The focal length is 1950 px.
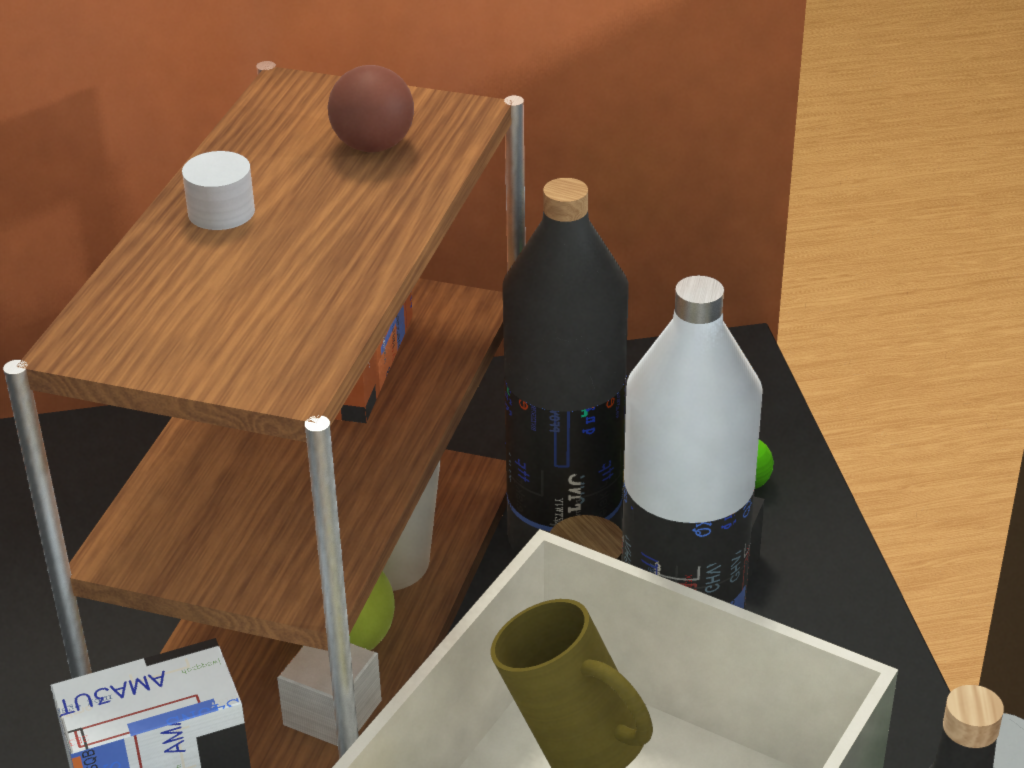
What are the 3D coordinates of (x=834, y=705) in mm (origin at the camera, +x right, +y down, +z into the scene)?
(208, 207, 1257)

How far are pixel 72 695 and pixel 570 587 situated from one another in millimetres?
358

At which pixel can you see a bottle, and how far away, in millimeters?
(692, 450), 1242 millimeters

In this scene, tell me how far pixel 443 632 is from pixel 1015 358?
194.7 cm

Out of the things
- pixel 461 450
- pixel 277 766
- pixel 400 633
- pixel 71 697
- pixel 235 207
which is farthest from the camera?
pixel 461 450

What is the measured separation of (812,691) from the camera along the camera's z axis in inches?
49.65

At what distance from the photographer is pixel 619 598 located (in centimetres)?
131.2

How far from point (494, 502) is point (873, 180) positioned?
7.275 feet

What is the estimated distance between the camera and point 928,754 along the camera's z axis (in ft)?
4.338

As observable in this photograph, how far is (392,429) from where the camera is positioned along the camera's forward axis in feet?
4.340

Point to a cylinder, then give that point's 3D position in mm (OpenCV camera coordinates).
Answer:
(218,190), at (-181, -119, 1205)

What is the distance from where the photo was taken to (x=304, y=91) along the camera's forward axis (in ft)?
4.460

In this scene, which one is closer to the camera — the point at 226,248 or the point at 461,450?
the point at 226,248

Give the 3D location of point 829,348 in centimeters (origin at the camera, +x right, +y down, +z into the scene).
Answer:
(51.6, -5.8, 316.9)

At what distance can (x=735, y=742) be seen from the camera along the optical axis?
132.9 cm

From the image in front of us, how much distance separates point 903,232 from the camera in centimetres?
343.3

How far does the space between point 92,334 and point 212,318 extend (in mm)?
70

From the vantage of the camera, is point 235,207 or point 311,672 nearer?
point 235,207

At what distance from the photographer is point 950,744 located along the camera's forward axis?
1.055 meters
